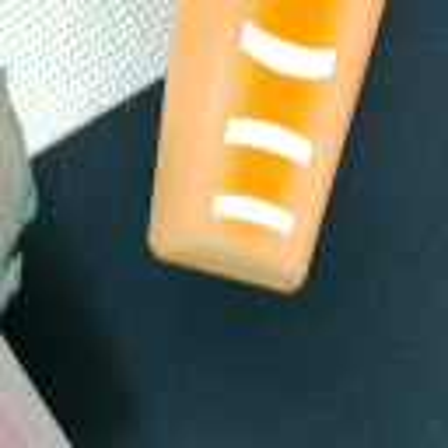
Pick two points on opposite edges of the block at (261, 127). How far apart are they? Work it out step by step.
Physical size ≈ 4.0 cm
Edge pixels: (167, 103), (339, 148)
Size in pixels = √((339 - 167)² + (148 - 103)²) = 178 px
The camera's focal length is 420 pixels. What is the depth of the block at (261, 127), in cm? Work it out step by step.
Distance from the camera = focal length × physical size / size in pixels = 420 × 4.0 / 178 = 9.4 cm
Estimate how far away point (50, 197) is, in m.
0.123
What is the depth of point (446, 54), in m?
0.106
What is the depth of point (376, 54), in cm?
10.7
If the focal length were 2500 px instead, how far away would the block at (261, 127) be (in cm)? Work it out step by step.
Distance from the camera = focal length × physical size / size in pixels = 2500 × 4.0 / 178 = 56.2 cm
